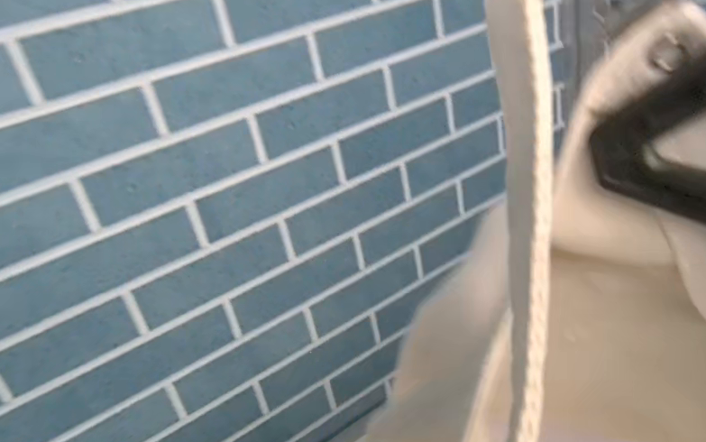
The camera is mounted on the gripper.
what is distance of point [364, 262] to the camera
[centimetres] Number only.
57.9
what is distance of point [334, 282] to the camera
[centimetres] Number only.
56.7
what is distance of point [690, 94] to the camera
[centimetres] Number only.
11.2
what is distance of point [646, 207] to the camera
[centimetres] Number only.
12.4
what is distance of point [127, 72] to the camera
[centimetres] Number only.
42.7
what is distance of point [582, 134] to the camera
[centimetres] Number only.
13.3
